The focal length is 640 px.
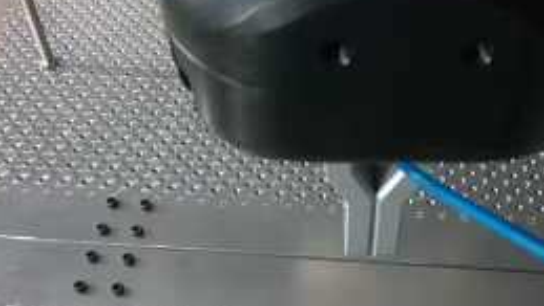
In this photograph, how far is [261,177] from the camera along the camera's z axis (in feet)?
1.991

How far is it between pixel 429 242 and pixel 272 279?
14.2 centimetres

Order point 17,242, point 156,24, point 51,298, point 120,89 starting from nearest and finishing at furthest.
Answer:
point 51,298 → point 17,242 → point 120,89 → point 156,24

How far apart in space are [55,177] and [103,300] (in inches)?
6.06

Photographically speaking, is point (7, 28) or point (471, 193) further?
point (7, 28)

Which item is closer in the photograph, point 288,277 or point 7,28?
point 288,277

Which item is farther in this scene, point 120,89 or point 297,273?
point 120,89

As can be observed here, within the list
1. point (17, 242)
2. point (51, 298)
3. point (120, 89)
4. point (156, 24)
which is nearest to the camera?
point (51, 298)

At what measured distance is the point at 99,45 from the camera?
0.763 m

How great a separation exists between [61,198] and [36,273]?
0.273 ft

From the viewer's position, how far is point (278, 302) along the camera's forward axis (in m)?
0.506

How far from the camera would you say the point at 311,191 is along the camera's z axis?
1.937ft

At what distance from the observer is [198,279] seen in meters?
0.525

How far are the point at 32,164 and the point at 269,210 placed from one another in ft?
0.766

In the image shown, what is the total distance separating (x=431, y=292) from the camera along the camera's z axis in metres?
0.506

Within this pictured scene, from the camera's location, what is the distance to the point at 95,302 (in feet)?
1.687

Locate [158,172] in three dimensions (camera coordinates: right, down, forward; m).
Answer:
(-0.107, 0.019, 0.615)

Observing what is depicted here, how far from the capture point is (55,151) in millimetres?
640

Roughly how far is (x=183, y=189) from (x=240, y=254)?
9.4 cm

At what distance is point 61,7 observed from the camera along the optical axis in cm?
81.9

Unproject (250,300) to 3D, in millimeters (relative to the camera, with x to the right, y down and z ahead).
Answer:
(-17, 119, 508)

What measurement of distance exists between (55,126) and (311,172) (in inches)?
10.36

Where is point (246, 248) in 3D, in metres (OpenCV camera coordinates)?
(-0.022, 0.082, 0.547)
